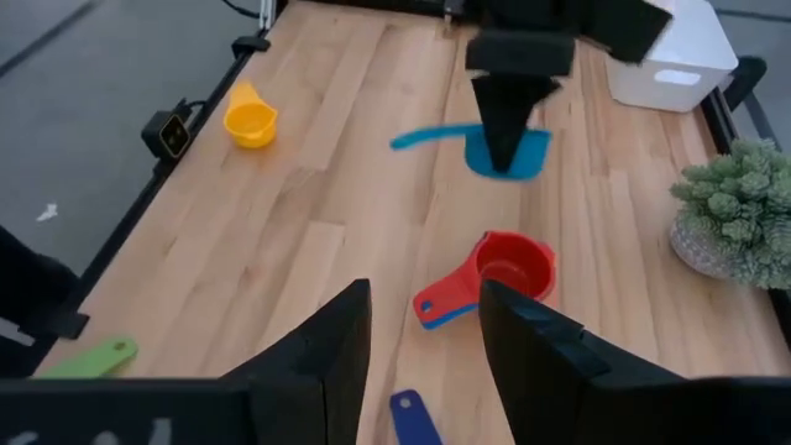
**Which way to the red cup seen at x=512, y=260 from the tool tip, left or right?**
right

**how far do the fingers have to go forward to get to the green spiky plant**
27.3 cm

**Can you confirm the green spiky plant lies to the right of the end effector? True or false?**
true

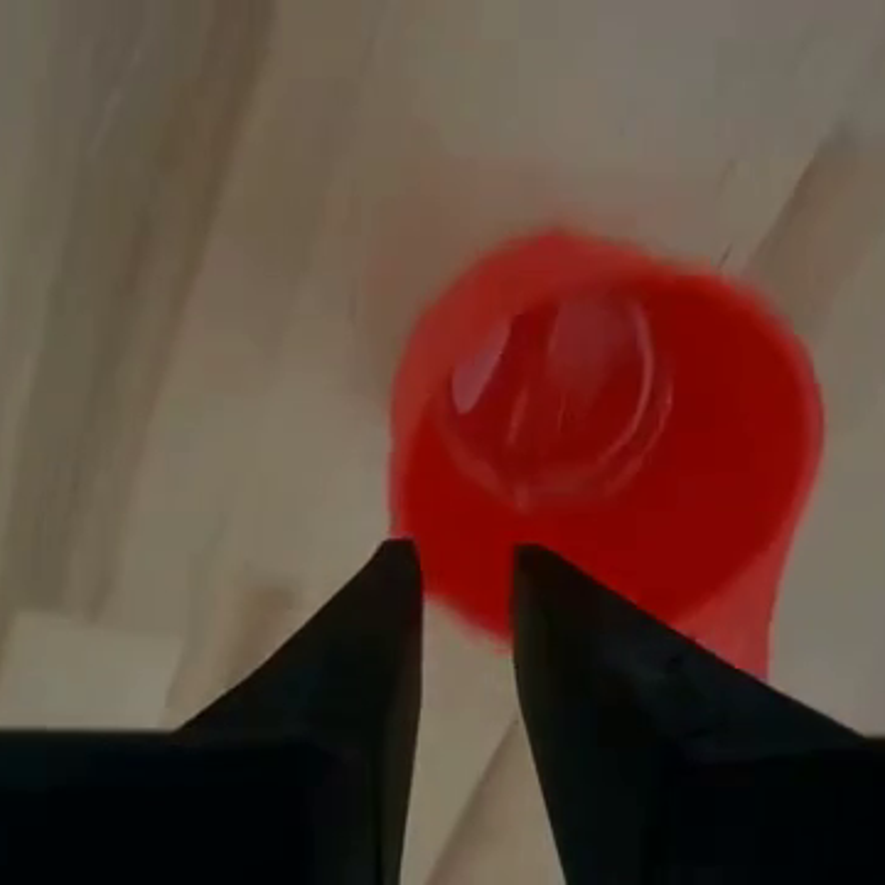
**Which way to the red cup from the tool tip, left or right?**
right

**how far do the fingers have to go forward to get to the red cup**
7.0 cm

